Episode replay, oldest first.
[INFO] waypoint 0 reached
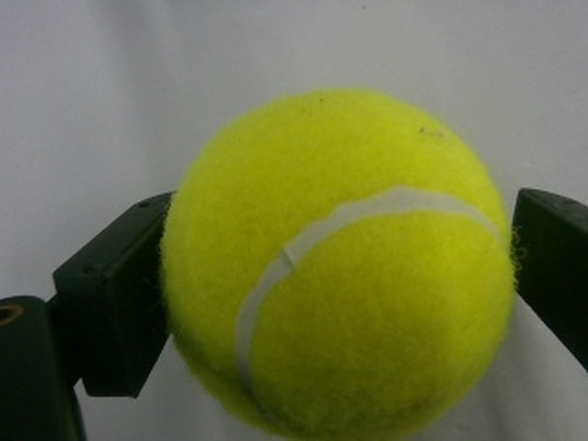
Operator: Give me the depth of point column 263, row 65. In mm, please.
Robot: about 130 mm
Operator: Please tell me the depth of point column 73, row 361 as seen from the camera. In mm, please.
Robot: about 72 mm
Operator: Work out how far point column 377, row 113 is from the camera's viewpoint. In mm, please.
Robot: about 68 mm
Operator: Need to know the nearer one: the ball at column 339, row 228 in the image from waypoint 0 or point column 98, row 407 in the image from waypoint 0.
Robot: the ball at column 339, row 228 in the image from waypoint 0
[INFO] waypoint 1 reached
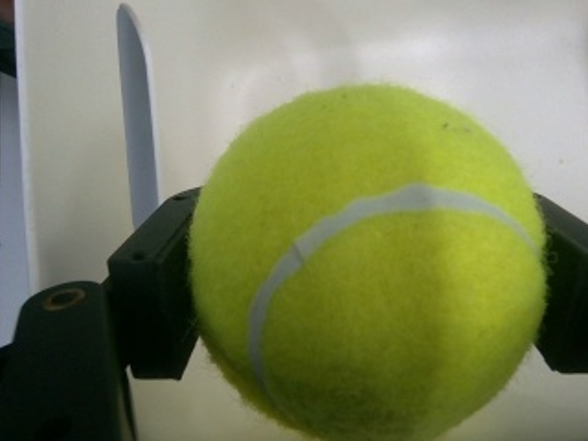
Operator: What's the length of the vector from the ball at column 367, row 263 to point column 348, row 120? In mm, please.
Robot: about 25 mm
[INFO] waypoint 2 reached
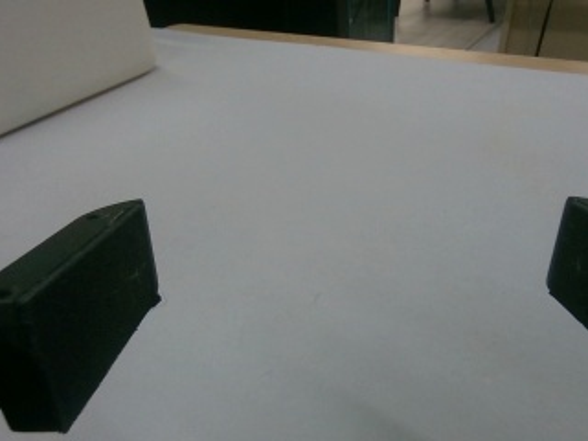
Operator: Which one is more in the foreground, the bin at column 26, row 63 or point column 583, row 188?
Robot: point column 583, row 188
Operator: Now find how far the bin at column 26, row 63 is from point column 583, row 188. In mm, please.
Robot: about 454 mm
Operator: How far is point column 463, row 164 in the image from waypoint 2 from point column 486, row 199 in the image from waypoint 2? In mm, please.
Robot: about 40 mm
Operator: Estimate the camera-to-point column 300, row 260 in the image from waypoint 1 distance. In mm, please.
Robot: about 59 mm
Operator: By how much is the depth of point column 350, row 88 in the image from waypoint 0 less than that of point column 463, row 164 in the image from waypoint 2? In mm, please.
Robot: 133 mm
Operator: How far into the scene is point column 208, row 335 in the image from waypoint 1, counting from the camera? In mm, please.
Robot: about 73 mm
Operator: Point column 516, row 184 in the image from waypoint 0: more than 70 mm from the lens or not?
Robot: yes
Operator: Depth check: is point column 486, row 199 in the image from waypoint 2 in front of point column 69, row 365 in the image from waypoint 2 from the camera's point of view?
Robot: no
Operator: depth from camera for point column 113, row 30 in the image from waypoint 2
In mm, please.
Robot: about 428 mm
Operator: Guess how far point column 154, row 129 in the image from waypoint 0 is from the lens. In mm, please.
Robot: about 132 mm
